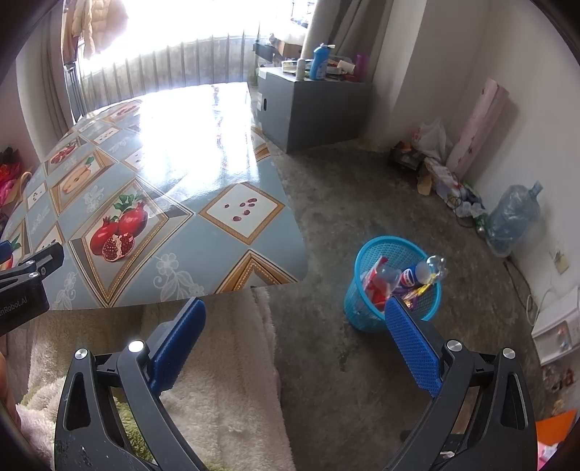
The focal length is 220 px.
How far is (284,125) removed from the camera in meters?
1.008

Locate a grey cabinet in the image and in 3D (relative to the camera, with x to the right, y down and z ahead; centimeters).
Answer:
[311,105], at (7.4, -64.9, 94.2)

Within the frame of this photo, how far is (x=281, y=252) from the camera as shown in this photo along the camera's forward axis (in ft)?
0.672

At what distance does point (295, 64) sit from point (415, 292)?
1.121 metres

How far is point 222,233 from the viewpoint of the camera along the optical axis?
206 mm

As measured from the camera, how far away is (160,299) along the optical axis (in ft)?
0.524

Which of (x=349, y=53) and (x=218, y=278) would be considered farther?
(x=349, y=53)

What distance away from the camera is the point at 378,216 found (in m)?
0.915

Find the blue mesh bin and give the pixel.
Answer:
[366, 308]

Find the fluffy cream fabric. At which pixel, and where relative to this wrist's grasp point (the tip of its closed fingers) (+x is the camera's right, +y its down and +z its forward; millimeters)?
(225, 362), offset (-74, 89, 68)

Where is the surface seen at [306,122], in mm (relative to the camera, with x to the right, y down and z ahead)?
(51, -588, 1010)

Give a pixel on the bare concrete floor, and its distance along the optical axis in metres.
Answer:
(362, 188), 1.010 metres

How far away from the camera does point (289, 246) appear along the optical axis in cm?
21.0

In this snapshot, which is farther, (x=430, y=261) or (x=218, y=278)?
(x=430, y=261)

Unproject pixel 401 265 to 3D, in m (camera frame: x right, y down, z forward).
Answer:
(0.310, 0.075, 0.605)

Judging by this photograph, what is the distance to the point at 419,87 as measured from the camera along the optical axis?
922 mm

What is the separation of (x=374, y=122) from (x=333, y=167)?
19.29 inches

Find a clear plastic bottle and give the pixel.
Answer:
[424,266]

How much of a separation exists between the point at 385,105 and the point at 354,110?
201 mm

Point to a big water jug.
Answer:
(514,217)

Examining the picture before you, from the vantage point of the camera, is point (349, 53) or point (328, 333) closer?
point (328, 333)

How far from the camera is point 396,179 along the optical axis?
110.7 cm

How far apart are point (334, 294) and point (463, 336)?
55.4 cm
